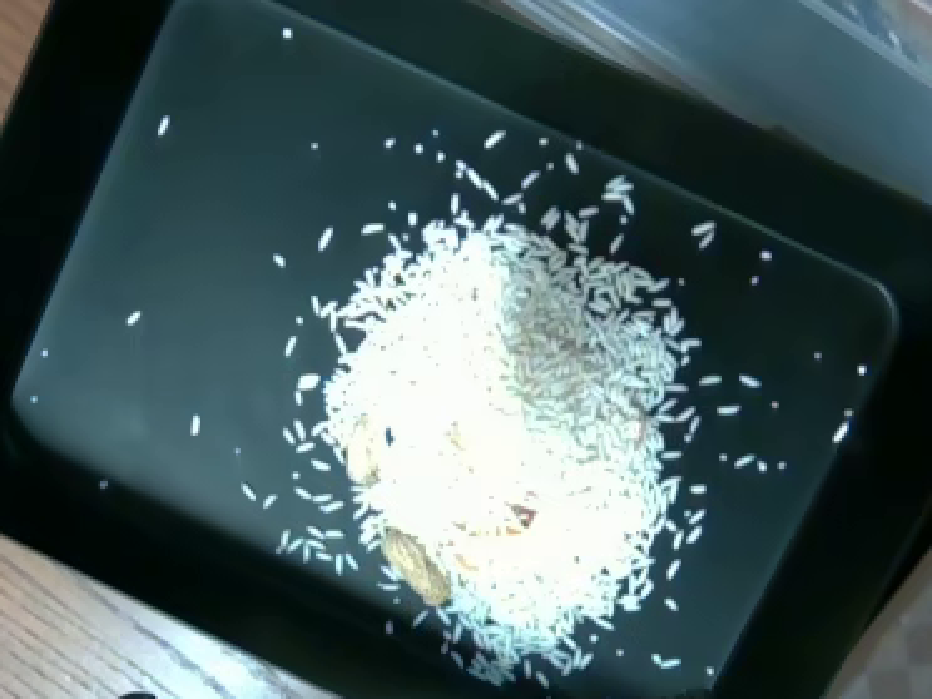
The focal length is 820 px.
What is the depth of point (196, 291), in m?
0.26
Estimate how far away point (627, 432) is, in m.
0.25
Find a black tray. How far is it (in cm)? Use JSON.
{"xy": [848, 299], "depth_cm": 24.8}
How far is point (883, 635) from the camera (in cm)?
25.5
